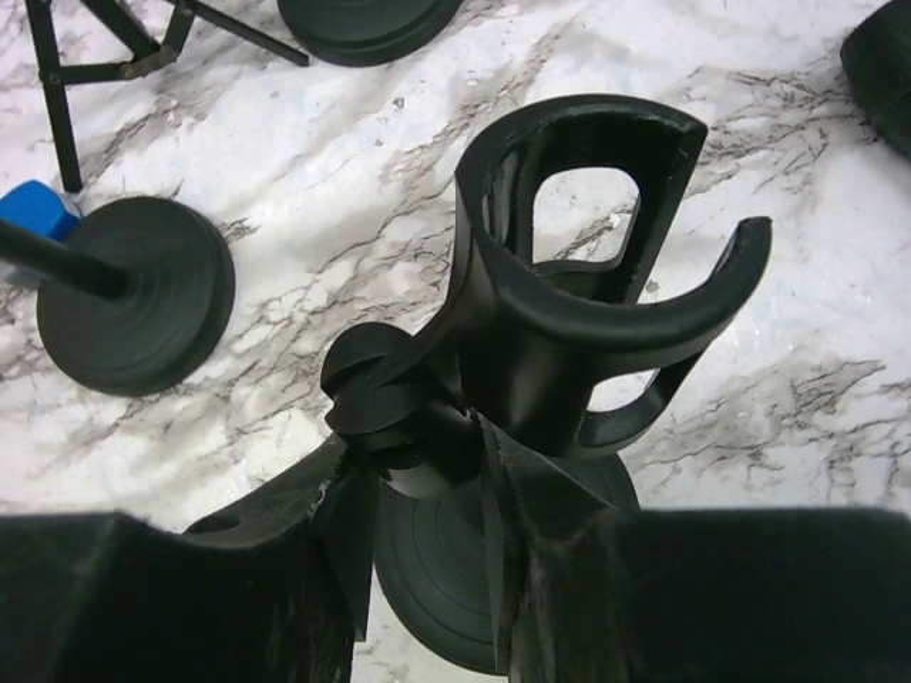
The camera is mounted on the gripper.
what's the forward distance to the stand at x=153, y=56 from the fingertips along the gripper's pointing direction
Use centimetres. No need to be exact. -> 25 cm or so.
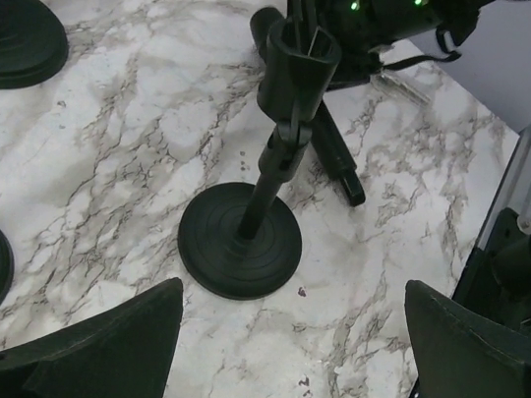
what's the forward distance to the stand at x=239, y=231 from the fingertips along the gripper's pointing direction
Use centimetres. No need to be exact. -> 14 cm or so.
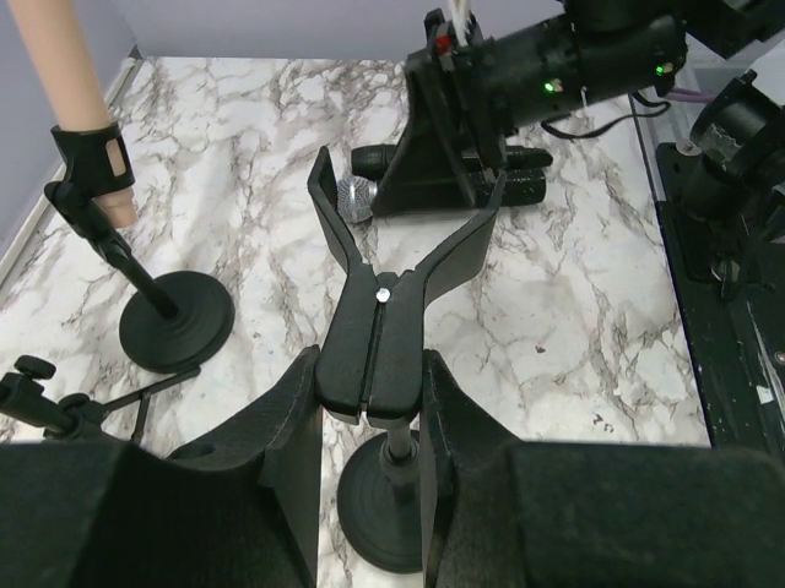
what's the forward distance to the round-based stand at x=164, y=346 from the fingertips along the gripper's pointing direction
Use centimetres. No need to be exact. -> 18 cm or so.
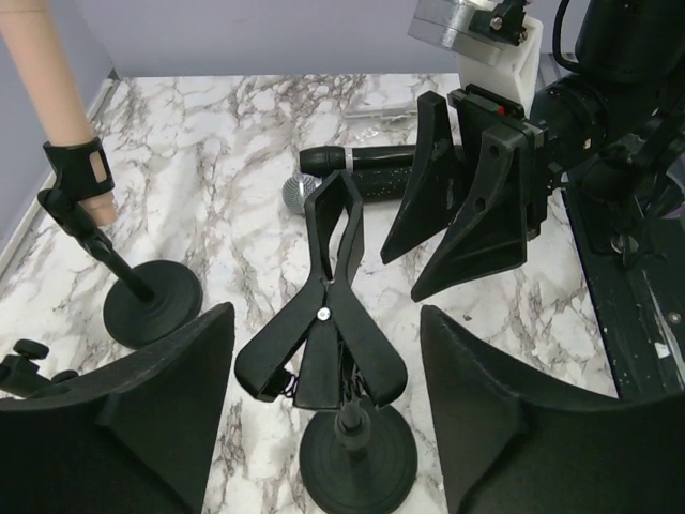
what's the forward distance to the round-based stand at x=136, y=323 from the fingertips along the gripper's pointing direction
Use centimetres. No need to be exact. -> 16 cm or so.
